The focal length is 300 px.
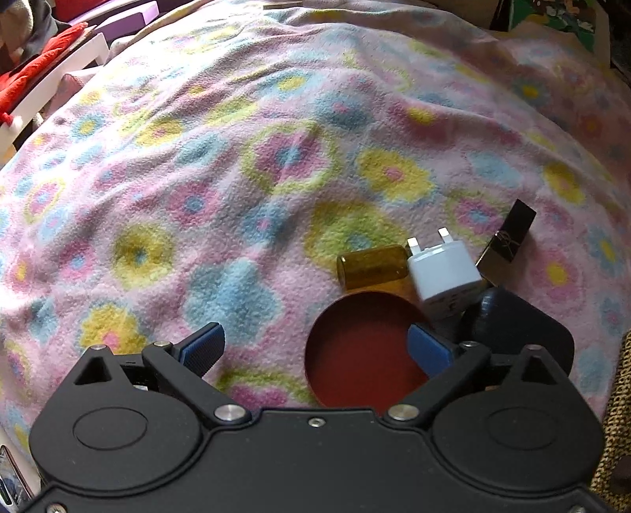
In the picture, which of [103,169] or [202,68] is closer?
[103,169]

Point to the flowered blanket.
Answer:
[237,178]

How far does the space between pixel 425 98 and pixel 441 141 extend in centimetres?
6.9

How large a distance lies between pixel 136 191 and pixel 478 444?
260 mm

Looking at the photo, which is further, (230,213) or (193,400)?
(230,213)

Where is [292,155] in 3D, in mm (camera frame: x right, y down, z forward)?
(-19, -76, 208)

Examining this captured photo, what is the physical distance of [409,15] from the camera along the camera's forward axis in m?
0.334

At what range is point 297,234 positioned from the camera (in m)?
0.187

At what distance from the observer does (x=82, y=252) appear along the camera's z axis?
0.180 meters

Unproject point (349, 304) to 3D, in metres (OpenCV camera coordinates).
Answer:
(0.017, 0.026, 0.161)

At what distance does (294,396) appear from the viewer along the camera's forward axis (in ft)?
0.485

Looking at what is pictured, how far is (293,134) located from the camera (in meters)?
0.218

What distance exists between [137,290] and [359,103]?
0.226 meters

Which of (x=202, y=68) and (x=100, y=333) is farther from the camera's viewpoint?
(x=202, y=68)

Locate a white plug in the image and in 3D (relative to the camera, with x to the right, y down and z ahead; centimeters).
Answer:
(446,272), at (6.6, 0.8, 14.2)

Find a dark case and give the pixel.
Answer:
(521, 332)

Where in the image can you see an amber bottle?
(373, 266)

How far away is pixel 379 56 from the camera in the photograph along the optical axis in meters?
0.287

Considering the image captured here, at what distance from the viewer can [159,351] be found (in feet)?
0.274

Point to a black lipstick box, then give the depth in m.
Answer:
[509,241], 0.169 m

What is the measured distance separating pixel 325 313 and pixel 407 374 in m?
0.058

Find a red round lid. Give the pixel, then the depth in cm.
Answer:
(355, 367), 15.2 cm

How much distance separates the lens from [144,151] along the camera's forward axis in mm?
228
